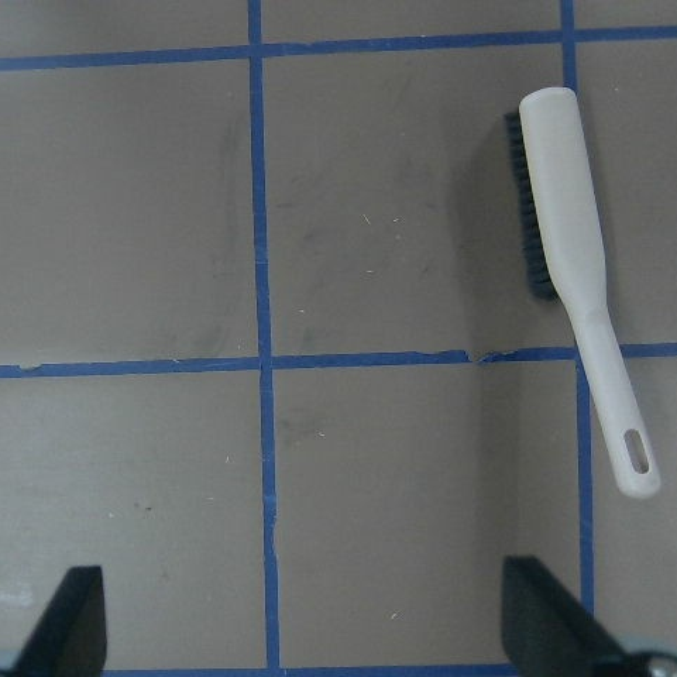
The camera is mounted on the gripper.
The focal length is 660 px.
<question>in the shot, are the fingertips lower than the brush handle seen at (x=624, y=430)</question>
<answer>yes</answer>
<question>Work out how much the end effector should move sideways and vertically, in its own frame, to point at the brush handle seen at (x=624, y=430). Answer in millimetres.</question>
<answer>220 mm right, 24 mm down</answer>
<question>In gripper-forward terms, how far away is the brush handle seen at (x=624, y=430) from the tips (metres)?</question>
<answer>0.249 m</answer>
